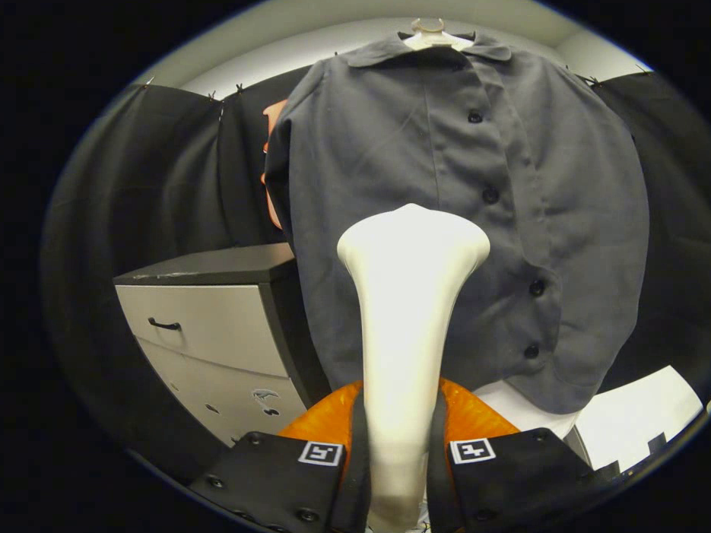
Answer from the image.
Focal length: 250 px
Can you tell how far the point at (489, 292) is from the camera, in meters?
Approximately 0.204 m.

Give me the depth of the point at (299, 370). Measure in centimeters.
The depth is 28.9 cm.

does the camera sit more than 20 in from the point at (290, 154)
No

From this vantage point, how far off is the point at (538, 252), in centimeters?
That's 18.8 cm.

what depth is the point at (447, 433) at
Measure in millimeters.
That's 65 mm.

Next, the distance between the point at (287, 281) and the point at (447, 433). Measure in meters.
Approximately 0.247 m.

